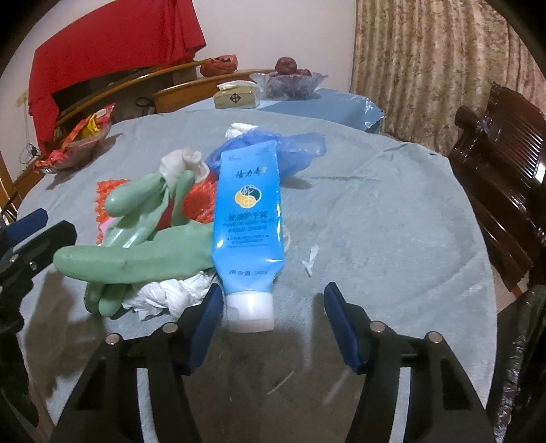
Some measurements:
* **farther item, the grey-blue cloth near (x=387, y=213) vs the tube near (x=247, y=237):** grey-blue cloth
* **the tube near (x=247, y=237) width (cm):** 4
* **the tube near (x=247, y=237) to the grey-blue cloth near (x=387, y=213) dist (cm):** 14
